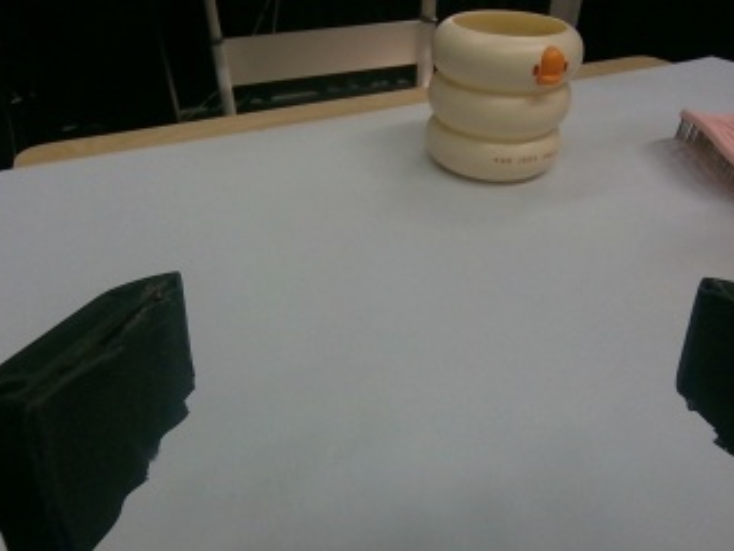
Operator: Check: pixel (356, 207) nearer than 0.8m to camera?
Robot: yes
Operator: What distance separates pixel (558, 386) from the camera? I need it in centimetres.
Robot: roughly 22cm
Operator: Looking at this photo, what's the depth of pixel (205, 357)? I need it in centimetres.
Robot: roughly 23cm
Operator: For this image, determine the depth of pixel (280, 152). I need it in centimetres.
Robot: roughly 40cm
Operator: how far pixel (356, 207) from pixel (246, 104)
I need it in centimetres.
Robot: roughly 187cm
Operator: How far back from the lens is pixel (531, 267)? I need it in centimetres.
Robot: roughly 28cm
